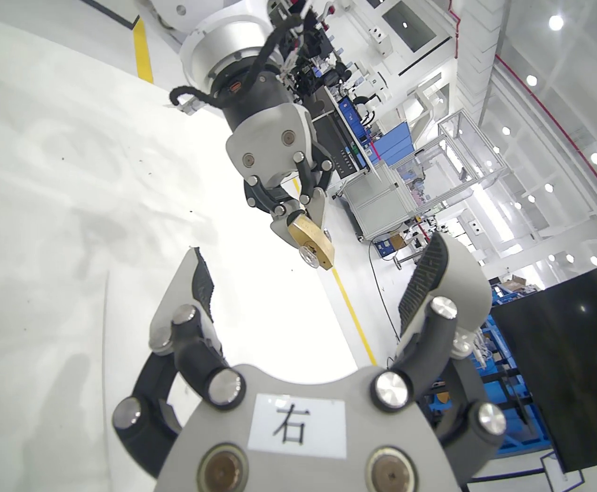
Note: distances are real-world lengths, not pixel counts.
The distance separating the spot at (341, 14) and the spot at (495, 227) is roughly 661 cm.
Between the padlock at (314, 239) and the spot at (480, 218), the object deeper in the scene is the spot at (480, 218).
The spot at (254, 104) is at a depth of 17 cm.
The distance from the camera to the spot at (341, 14) is 510 cm.
The camera sees the spot at (346, 69) at a depth of 377 cm.
